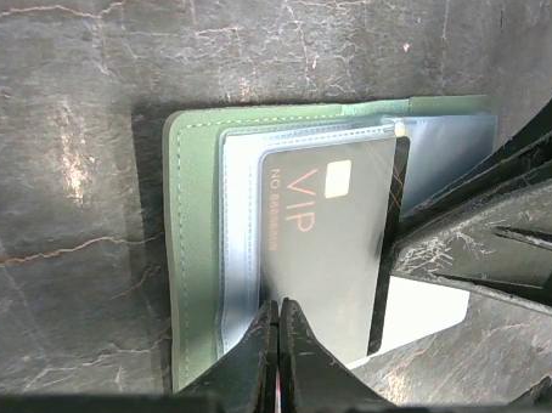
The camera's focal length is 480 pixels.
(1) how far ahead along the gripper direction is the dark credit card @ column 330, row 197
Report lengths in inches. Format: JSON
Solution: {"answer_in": 1.1}
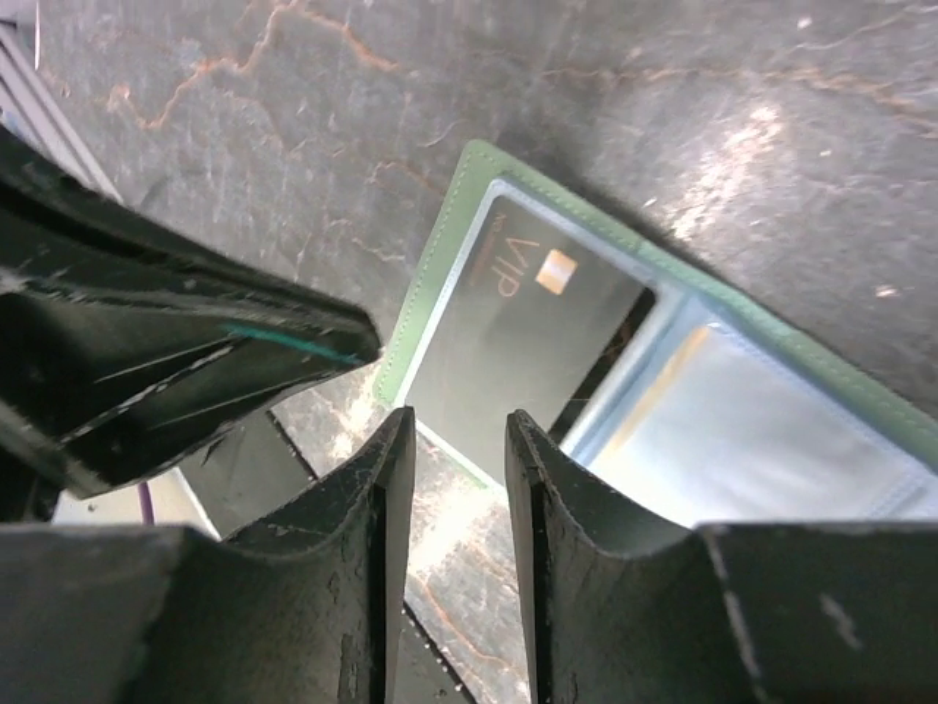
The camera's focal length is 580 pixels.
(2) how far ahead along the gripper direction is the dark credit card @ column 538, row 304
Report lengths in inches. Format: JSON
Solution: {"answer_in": 1.9}
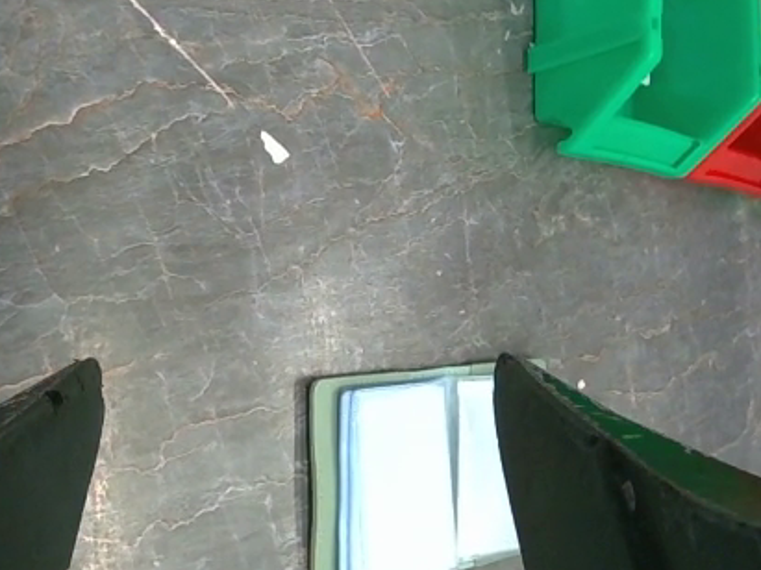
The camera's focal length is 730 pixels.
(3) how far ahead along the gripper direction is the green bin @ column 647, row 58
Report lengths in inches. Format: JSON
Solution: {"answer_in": 9.1}
